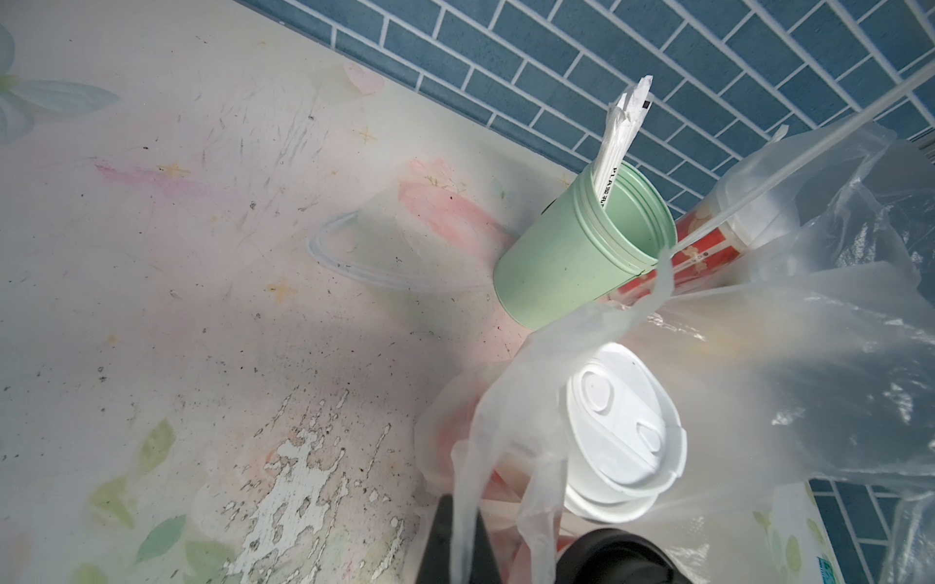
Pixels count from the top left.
In reality, the mint-green cup is 9.4 cm wide.
The distance from the camera to the mint-green cup is 27.9 cm.
